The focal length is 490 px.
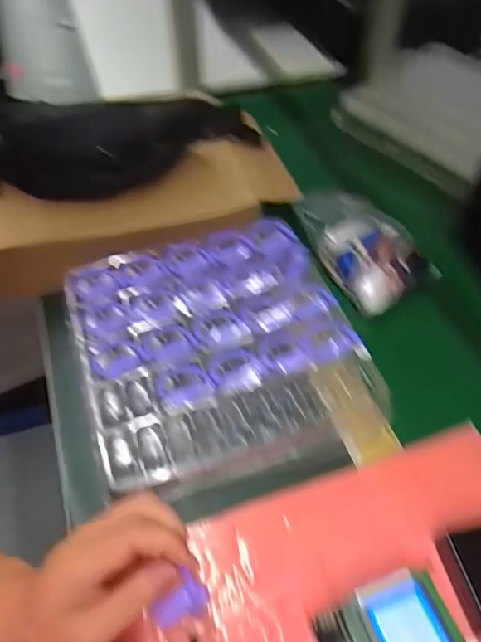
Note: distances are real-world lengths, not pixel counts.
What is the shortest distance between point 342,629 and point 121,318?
31.8cm

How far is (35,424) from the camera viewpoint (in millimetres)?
1242

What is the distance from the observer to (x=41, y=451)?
4.033ft

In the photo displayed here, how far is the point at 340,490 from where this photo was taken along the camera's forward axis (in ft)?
1.389

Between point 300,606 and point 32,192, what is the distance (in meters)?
0.498

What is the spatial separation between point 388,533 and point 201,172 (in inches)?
16.57

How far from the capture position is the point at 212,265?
517 mm

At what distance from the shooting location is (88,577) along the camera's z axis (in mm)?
319

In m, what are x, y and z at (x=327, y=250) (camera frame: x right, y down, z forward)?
(0.101, -0.082, 0.575)

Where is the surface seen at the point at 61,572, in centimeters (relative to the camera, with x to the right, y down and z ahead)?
(-11.8, 16.6, 32.4)

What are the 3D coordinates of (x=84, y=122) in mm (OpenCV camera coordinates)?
(-159, -202, 500)

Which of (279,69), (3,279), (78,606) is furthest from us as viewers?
(279,69)

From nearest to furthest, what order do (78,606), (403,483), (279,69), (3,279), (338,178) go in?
(78,606)
(403,483)
(3,279)
(338,178)
(279,69)

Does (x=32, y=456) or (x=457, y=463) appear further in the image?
(x=32, y=456)

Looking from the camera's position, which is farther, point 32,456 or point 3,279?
point 32,456

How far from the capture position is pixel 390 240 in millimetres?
571

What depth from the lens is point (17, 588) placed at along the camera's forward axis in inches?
13.18

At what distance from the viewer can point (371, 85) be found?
823 mm

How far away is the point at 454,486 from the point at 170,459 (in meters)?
0.237

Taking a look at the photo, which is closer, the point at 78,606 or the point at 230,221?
the point at 78,606

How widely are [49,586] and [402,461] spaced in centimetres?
29.4

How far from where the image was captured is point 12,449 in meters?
1.224

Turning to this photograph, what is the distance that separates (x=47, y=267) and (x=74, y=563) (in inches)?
12.24
